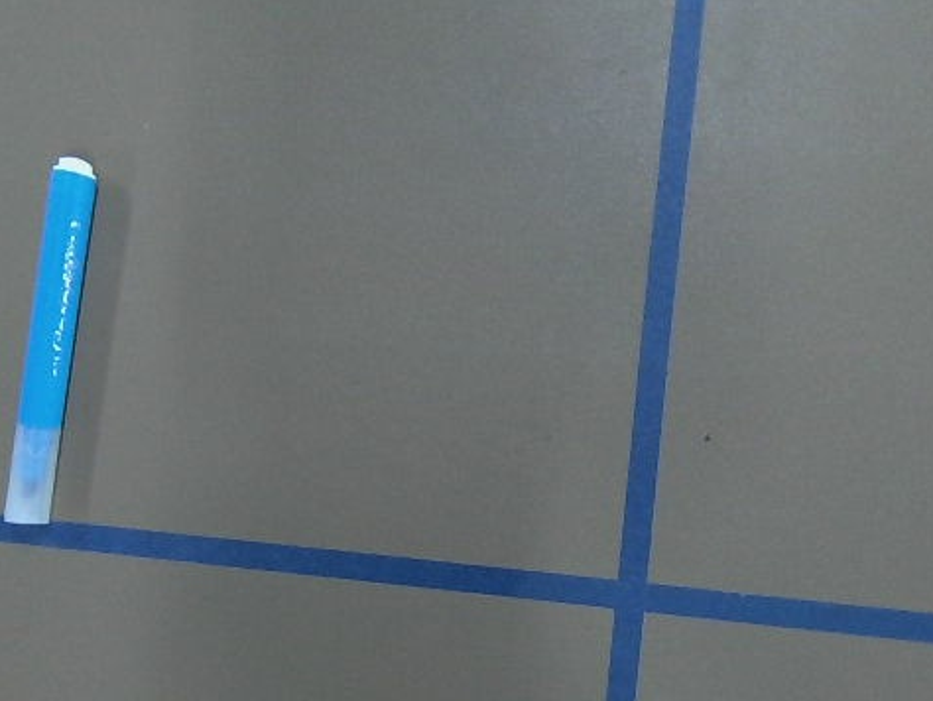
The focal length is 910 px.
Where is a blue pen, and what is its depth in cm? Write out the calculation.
Pixel: (73, 188)
Opposite edges: (25, 522), (76, 157)
Size in the image = sqrt((76 - 25)**2 + (522 - 157)**2) = 369 px
Actual size ~ 13.3 cm
Depth = focal length * actual size / size in the image = 910 * 13.3 / 369 = 32.8 cm
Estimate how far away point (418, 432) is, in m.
0.326
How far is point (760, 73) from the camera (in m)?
0.318
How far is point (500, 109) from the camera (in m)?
0.326
